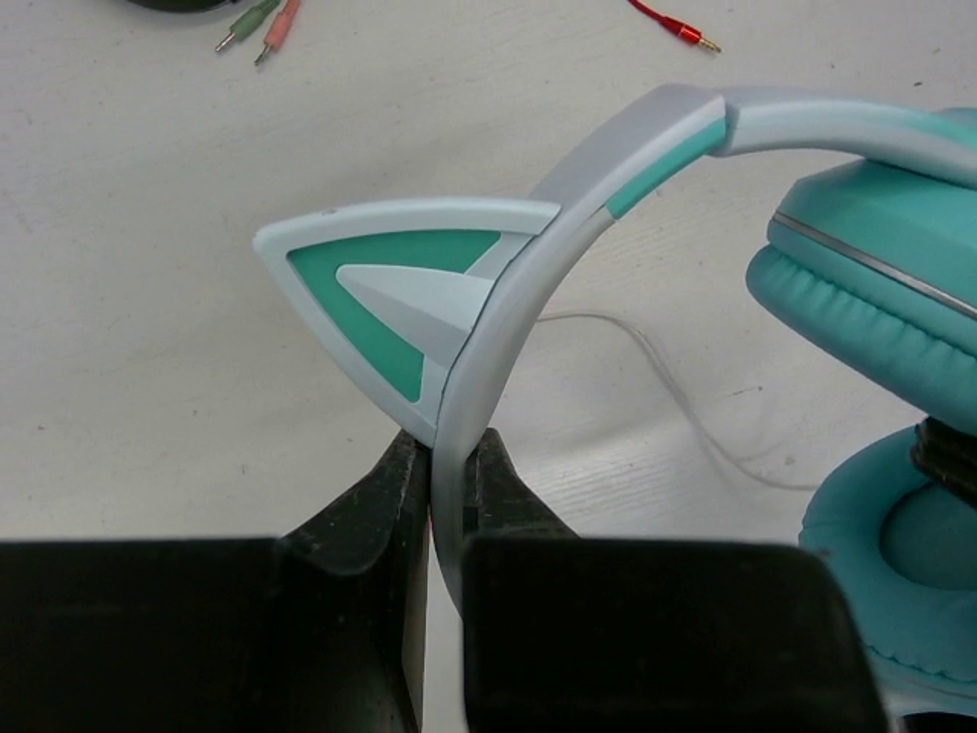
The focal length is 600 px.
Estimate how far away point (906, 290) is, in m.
0.110
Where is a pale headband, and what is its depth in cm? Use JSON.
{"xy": [512, 290], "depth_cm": 10.7}
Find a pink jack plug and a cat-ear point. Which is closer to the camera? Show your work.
Pink jack plug: at (278, 29), depth ≈ 34.2 cm
Cat-ear point: at (382, 298), depth ≈ 11.2 cm
Depths: 11.2 < 34.2
Closer: cat-ear point
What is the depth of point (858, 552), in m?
0.166
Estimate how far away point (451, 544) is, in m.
0.128
